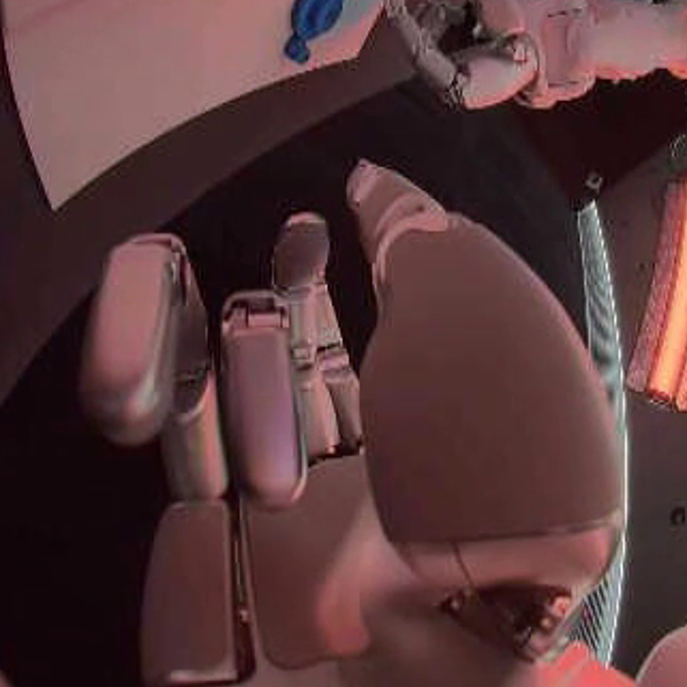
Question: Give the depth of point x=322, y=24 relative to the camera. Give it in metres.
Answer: Approximately 0.197m

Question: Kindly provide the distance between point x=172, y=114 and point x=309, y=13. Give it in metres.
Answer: Approximately 0.137m

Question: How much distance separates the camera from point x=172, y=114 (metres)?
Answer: Approximately 0.175m

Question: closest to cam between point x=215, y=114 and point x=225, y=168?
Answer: Point x=215, y=114

